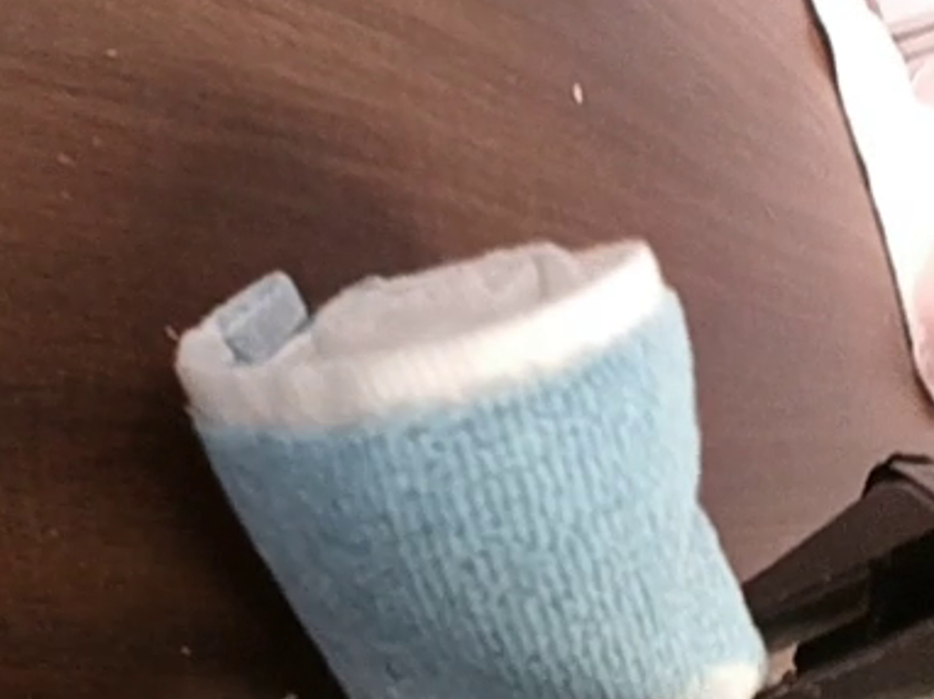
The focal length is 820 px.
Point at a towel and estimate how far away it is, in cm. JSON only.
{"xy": [458, 455], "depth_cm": 7.7}
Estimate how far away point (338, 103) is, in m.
0.139
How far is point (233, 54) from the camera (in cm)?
12.3
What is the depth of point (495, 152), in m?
0.169
